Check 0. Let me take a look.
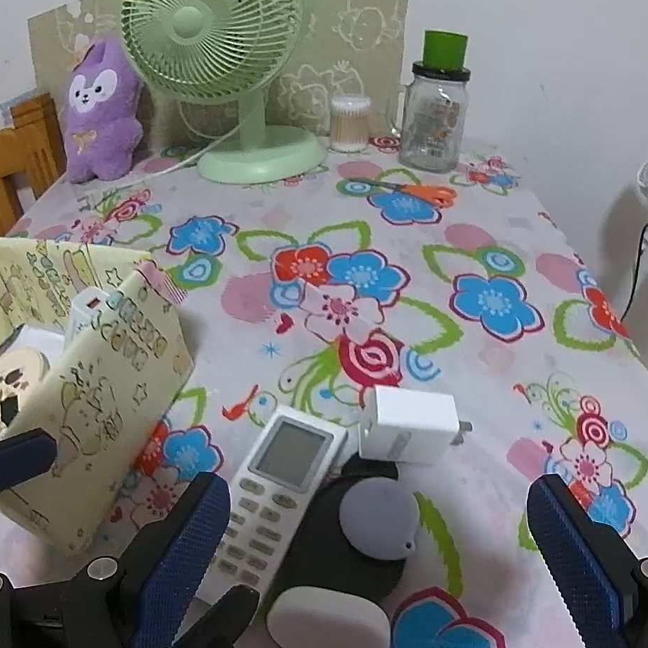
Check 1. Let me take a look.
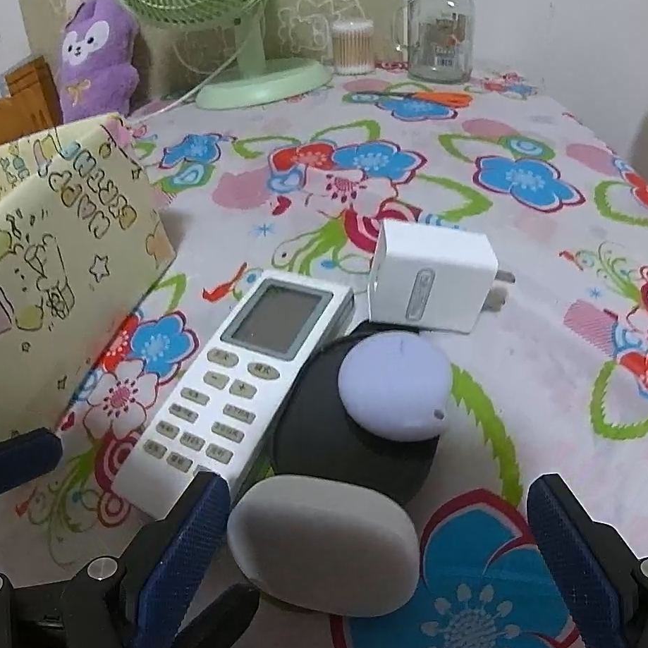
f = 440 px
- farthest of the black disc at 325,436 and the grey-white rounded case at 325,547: The black disc
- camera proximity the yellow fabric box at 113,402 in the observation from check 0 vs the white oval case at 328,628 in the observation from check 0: The white oval case
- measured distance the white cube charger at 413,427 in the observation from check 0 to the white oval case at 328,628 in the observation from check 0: 11 cm
